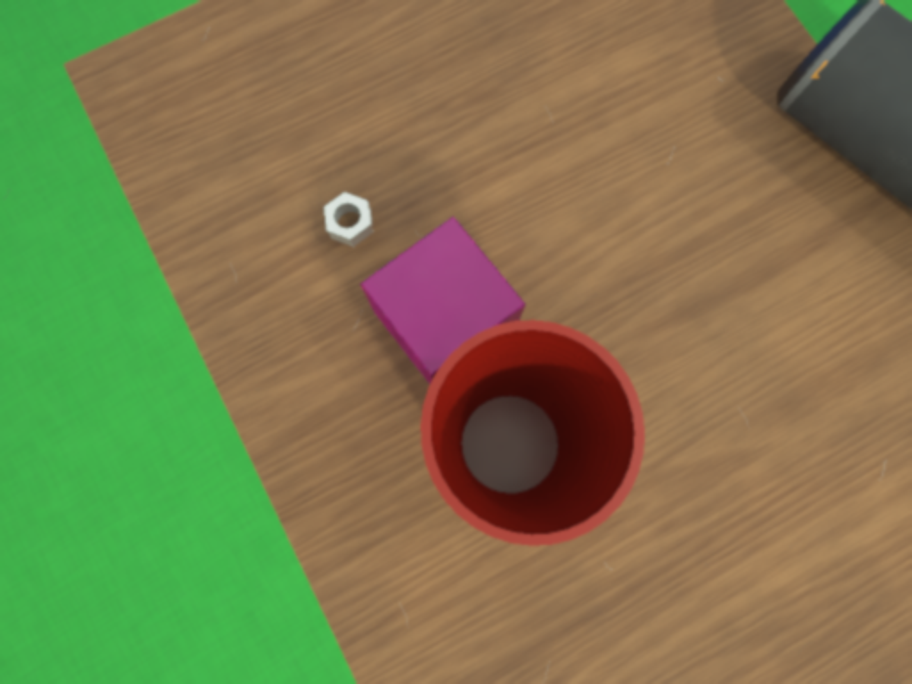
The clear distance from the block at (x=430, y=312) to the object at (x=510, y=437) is 0.009 m.
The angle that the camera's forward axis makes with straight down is 12°.
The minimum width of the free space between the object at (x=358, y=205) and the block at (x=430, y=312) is 0.031 m.
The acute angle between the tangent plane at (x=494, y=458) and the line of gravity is 90°.
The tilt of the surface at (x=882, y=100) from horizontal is 46°.
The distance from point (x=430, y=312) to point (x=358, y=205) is 0.076 m.
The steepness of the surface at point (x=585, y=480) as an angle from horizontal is 83°.
